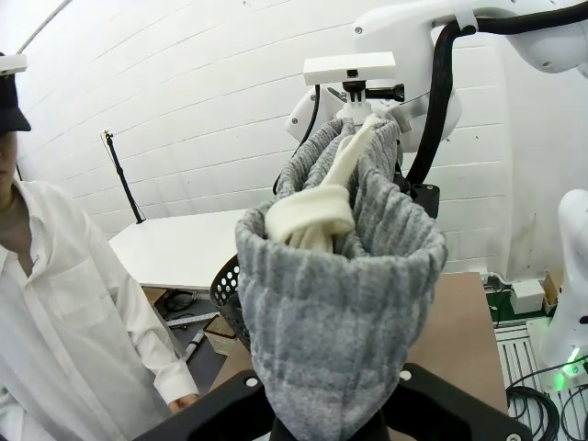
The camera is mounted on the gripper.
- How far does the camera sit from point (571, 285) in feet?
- approximately 1.6 feet
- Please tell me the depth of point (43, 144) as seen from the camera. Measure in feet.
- approximately 7.6 feet
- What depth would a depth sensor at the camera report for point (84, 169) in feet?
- approximately 7.5 feet
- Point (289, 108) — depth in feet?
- approximately 5.6 feet
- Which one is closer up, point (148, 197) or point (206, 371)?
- point (206, 371)
